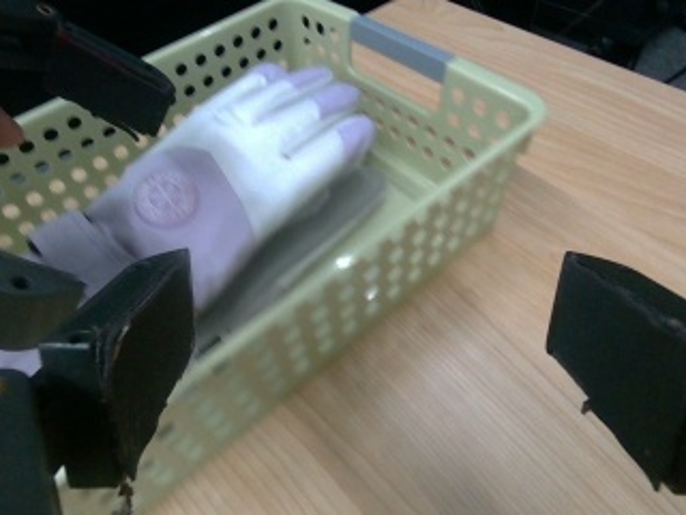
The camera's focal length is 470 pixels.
### From where this photo was taken, how far away is pixel (404, 428)? [millimeters] Digits only.
217

### Please compare pixel (457, 93) and pixel (176, 310) and say which is nearer to the camera.
pixel (176, 310)

### What's the distance to pixel (219, 247) from the camera position? [millimeters] Digits only.
210

### For this photo, is pixel (541, 290) or pixel (393, 104) closer to the camera?
pixel (541, 290)

